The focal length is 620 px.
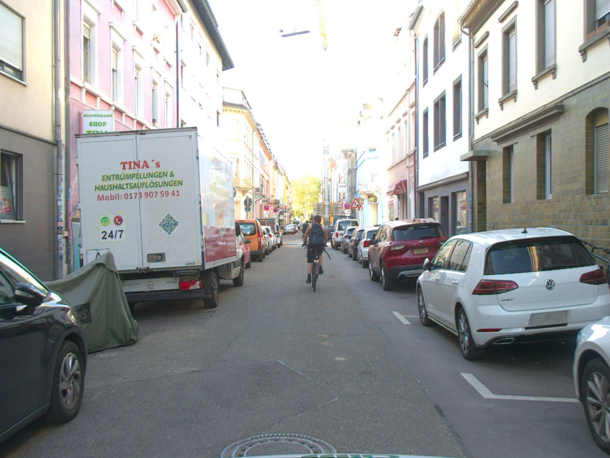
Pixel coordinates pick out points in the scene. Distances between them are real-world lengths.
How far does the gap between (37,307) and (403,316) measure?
7.40 metres

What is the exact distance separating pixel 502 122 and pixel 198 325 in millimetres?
12074

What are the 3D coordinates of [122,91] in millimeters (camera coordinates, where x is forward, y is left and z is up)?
(20617, 6076, 4361)

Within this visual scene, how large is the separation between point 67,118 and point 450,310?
1155 cm

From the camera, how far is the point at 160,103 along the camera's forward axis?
2570 centimetres

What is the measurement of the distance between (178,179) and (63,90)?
645cm

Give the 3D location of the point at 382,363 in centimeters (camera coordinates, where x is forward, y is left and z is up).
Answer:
(693, -87, -145)

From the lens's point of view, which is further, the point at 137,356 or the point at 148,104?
the point at 148,104

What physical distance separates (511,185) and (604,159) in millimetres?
5653

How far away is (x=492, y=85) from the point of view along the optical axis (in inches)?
760

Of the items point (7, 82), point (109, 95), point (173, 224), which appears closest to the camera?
point (173, 224)

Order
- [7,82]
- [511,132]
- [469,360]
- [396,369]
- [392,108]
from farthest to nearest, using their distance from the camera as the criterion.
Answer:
[392,108] → [511,132] → [7,82] → [469,360] → [396,369]

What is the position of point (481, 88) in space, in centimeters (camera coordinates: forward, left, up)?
(2071, -599, 453)

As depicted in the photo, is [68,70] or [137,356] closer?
[137,356]

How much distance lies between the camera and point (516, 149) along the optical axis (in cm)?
1698

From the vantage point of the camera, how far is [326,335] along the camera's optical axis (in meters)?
8.69

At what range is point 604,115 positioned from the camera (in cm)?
1226

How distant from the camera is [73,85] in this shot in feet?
53.5

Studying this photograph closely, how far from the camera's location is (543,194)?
15.3 meters

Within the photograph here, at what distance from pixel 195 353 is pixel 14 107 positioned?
8.09 metres

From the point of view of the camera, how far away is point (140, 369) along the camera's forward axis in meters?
6.96

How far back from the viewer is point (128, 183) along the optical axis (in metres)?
10.8

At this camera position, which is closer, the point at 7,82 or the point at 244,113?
the point at 7,82
